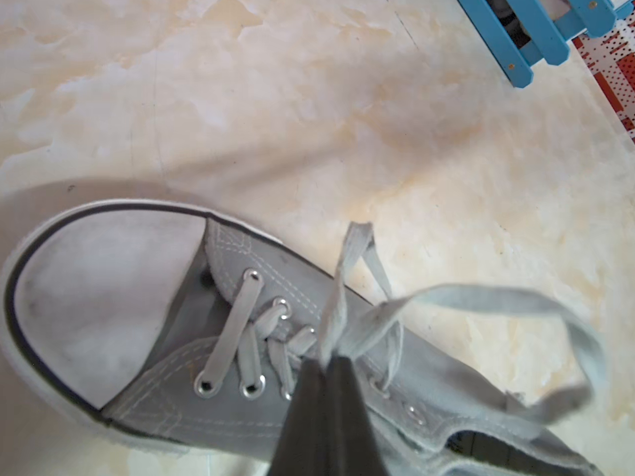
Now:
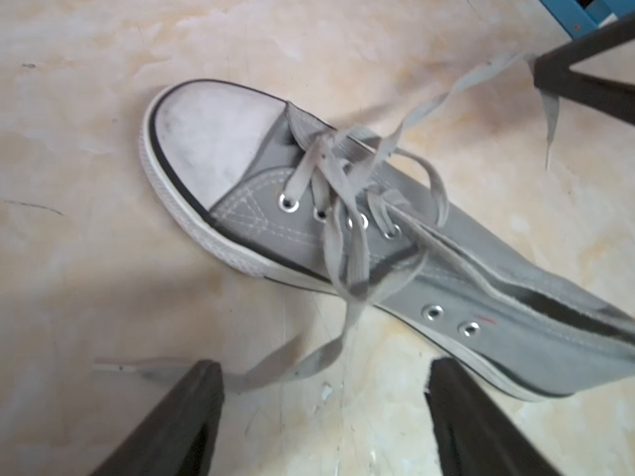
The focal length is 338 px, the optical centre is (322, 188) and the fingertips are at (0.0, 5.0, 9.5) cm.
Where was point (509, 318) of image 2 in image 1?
[451, 475]
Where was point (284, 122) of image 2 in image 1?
[202, 262]
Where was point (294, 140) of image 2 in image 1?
[214, 286]
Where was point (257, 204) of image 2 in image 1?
[166, 395]
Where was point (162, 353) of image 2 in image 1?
out of view
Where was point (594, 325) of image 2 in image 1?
[529, 463]
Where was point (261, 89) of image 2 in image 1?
[174, 189]
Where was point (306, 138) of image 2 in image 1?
[231, 284]
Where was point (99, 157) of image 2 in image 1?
out of view
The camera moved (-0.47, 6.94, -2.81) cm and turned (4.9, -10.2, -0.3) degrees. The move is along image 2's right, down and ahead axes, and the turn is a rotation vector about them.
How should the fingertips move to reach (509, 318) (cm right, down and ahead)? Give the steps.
Match in image 1: (451, 475)
Lens distortion: small
With the camera's turn undone = (451, 475) rotated by (-4.9, 10.2, 0.3) degrees = (540, 562)
Shift in y = 562 - 318 = 244 px
Pixels from centre = 562 - 188 = 374 px
Depth = (focal length · move down - pixels from centre · move ahead) / shift = (338 · 6.94 - 374 · (-2.81)) / 244 = (2345.72 - (-1050.94)) / 244 = 3396.66 / 244 = 13.9 cm
Right of the camera ≈ 7.7 cm
Down from the camera ≈ 5.0 cm
Offset = (right, down, depth) - fingertips = (7.7, 5.0, 13.9) - (0.0, 5.0, 9.5) = (7.7, 0.0, 4.4) cm
Would closing now pinch that exact spot? no
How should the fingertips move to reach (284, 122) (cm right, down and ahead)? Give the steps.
Match in image 1: (202, 262)
Lens distortion: small
With the camera's turn undone = (202, 262) rotated by (-4.9, 10.2, 0.3) degrees = (264, 288)
Shift in y = 288 - 122 = 166 px
Pixels from centre = 288 - 188 = 100 px
Depth = (focal length · move down - pixels from centre · move ahead) / shift = (338 · 6.94 - 100 · (-2.81)) / 166 = (2345.72 - (-281)) / 166 = 2626.72 / 166 = 15.8 cm
Right of the camera ≈ -1.8 cm
Down from the camera ≈ -2.9 cm
Offset = (right, down, depth) - fingertips = (-1.8, -2.9, 15.8) - (0.0, 5.0, 9.5) = (-1.8, -7.9, 6.3) cm
Would closing now pinch that exact spot? no
